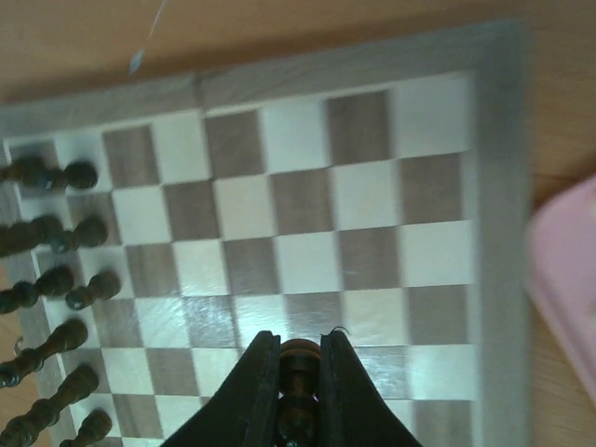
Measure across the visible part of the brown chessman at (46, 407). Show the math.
Real size: about 1.4 cm
Opposite edges: (40, 400), (57, 420)
Size in the image = sqrt((57 - 40)^2 + (420 - 400)^2) = 26 px
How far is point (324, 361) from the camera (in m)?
0.075
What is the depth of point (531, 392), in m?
0.197
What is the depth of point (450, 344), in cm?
17.8
